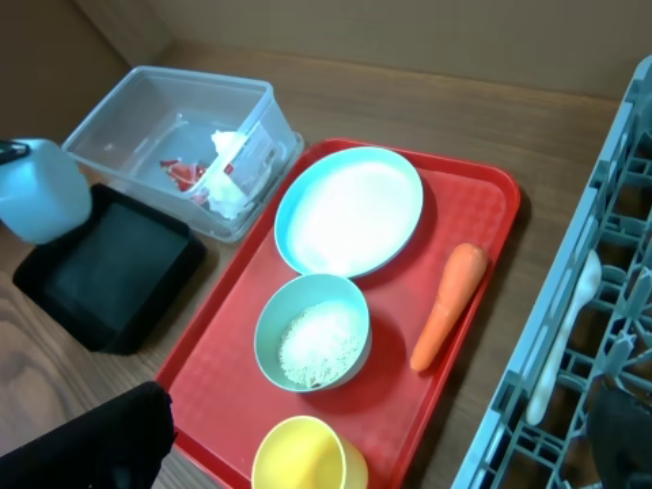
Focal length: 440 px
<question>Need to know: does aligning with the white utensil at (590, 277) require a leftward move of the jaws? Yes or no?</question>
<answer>No</answer>
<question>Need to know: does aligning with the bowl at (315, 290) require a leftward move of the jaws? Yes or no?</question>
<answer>Yes</answer>
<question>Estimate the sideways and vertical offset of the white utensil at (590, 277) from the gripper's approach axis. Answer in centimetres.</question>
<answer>You'd move 17.6 cm to the right and 10.8 cm down.</answer>
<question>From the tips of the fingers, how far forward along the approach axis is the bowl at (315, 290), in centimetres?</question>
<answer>Roughly 32.4 cm ahead of the tips.</answer>
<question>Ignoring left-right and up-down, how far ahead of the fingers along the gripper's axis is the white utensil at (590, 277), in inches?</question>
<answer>Estimated 10.0 in.</answer>
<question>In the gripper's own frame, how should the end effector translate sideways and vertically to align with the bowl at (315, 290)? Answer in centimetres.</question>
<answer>The alignment correction needed for the bowl at (315, 290) in gripper coordinates is 6.7 cm to the left and 16.3 cm down.</answer>
